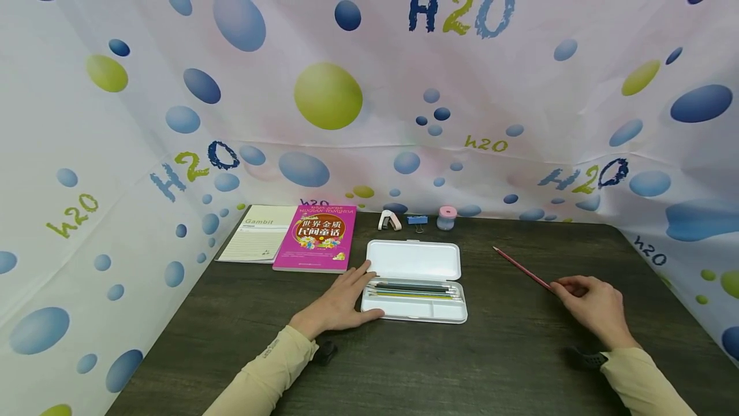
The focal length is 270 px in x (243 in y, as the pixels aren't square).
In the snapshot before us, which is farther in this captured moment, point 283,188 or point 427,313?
point 283,188

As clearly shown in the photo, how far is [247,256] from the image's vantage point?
0.63 meters

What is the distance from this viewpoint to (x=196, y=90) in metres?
0.51

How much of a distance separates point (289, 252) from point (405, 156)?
361 millimetres

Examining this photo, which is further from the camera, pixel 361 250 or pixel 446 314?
pixel 361 250

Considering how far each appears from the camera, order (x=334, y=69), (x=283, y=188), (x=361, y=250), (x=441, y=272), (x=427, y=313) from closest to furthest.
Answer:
(x=334, y=69), (x=427, y=313), (x=441, y=272), (x=361, y=250), (x=283, y=188)

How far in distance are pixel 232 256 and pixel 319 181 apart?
283 mm

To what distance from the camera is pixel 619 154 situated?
1.823 ft

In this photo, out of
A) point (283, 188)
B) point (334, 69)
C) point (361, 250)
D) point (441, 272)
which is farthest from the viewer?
point (283, 188)

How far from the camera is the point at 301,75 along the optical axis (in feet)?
1.51

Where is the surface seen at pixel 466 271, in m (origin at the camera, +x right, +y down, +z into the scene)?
(0.211, 0.156, 0.597)

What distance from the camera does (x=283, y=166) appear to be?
647 millimetres

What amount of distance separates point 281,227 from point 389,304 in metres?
0.35

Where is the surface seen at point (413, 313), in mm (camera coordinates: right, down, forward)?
(82, 222, 517)

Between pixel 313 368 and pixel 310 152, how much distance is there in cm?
46.0

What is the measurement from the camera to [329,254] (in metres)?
0.63

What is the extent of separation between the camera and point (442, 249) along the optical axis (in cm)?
59.5

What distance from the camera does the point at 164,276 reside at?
0.56 m

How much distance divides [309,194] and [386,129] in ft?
1.00

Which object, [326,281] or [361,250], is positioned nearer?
[326,281]

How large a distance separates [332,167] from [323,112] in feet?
0.49

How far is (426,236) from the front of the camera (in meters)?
0.70

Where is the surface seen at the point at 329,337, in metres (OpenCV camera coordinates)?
(-0.076, 0.266, 0.500)
